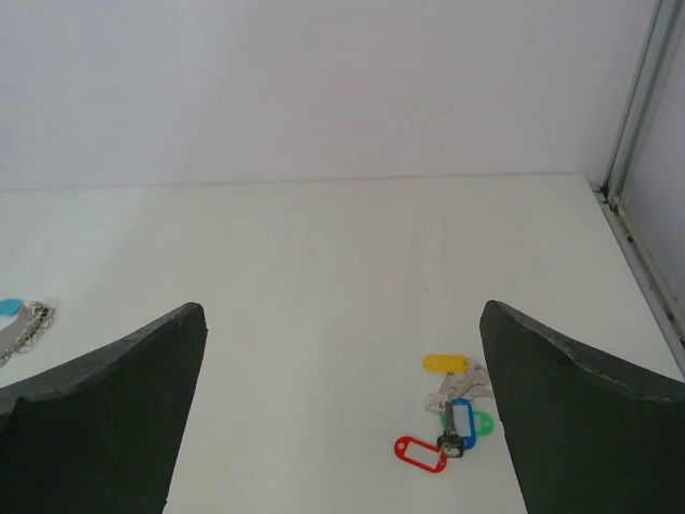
Measure the straight-line distance from point column 337, row 420 to the keys near column 454, row 411.
Answer: about 112 mm
What is the distance between point column 399, row 313 and point column 87, row 189, measured point to point?
Answer: about 656 mm
Point column 186, row 89 and point column 199, row 348: distance?
Answer: about 665 mm
